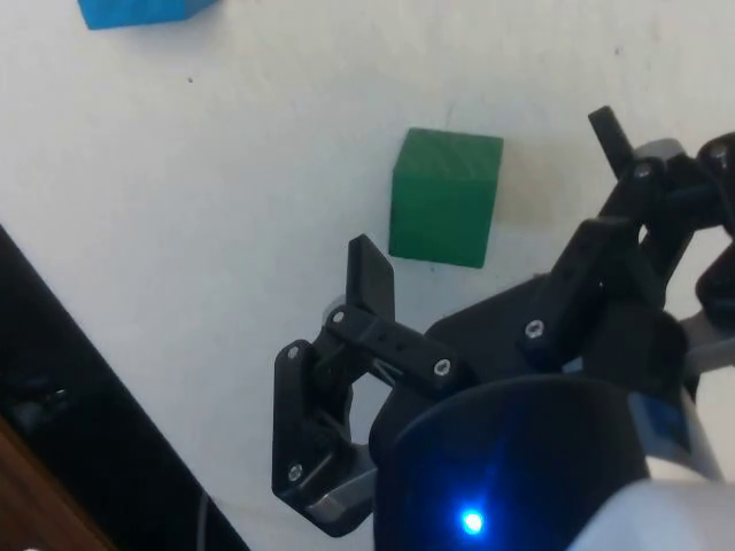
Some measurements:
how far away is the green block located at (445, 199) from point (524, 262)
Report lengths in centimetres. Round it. Approx. 9 centimeters.
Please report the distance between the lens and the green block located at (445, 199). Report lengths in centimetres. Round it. Approx. 33 centimeters.
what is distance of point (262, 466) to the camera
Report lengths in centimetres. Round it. Approx. 55 centimeters.
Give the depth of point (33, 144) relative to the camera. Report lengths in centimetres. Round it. Approx. 41 centimeters.
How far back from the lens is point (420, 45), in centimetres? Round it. Approx. 34 centimeters.
